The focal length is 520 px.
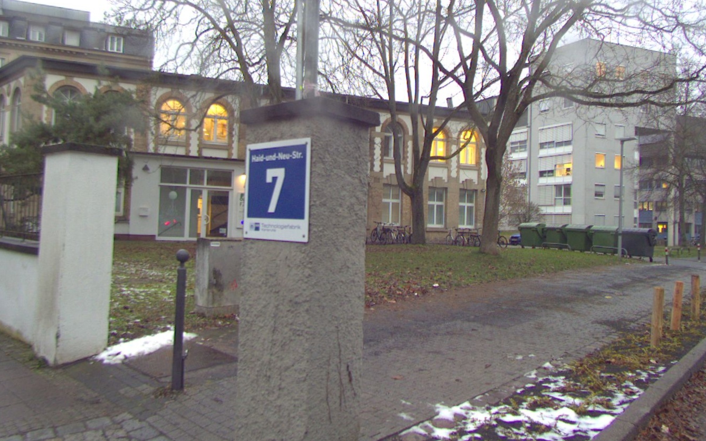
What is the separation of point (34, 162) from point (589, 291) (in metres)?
16.3

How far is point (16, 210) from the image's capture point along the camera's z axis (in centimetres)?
597

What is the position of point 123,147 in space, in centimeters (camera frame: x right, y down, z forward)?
(-218, -66, 484)

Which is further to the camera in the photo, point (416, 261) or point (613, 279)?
point (416, 261)

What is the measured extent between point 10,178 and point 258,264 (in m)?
7.29

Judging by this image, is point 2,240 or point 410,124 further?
point 410,124

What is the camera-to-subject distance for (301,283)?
30.4 feet

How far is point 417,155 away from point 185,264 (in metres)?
20.7

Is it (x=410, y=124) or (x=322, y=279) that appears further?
(x=410, y=124)

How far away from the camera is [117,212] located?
4.79 m

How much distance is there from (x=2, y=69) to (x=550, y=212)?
5163 centimetres

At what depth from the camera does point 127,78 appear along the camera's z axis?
24.0 metres

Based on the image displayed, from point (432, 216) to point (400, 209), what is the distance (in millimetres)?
2490

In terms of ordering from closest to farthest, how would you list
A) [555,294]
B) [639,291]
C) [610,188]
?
[555,294] < [639,291] < [610,188]

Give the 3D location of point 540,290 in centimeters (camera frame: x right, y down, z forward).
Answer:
(345, 123, 999)

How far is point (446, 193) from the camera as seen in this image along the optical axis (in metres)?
31.1

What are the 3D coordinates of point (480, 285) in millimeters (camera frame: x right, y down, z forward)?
(2499, 1223, 10543)

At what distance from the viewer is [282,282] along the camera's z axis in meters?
9.25

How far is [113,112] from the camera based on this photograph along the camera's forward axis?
1711 cm

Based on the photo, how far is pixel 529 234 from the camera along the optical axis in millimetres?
28758

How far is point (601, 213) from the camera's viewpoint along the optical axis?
5495 centimetres

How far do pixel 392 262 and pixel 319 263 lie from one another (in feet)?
6.79

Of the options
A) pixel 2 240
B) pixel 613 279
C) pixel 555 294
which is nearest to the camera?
pixel 2 240
